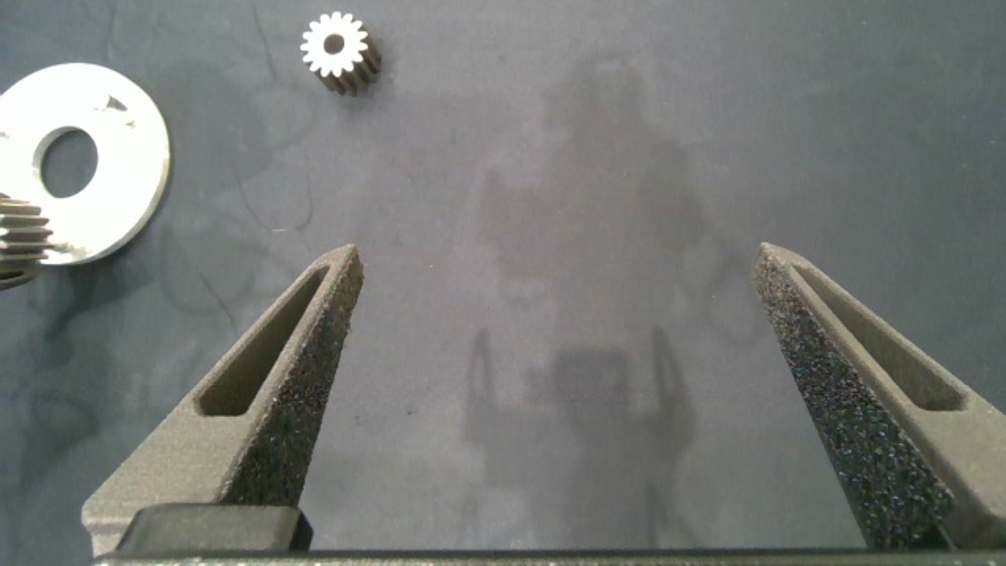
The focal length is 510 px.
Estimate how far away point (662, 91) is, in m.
0.308
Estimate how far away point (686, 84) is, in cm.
30.7
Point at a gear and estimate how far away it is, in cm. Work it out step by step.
Location: (340, 47)
Edge pixels: (315, 71), (368, 34)
Apparent size = √((368 - 315)² + (71 - 34)²) = 65 px
Real size ≈ 3.9 cm
Distance = focal length · real size / apparent size = 510 · 3.9 / 65 = 30.6 cm
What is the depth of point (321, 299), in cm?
10.1
